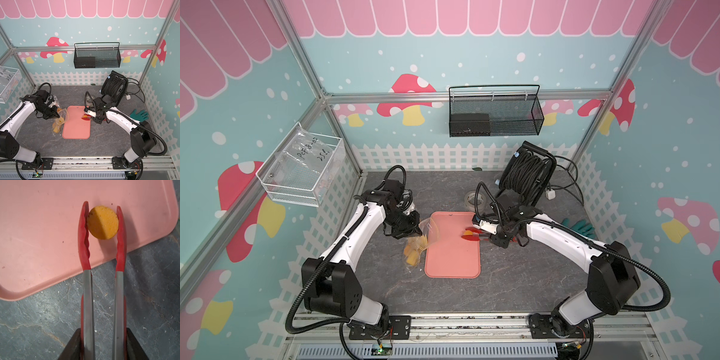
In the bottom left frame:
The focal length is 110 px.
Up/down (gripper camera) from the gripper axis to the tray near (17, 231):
up
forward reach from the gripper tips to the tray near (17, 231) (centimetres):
10.3
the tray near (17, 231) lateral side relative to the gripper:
left
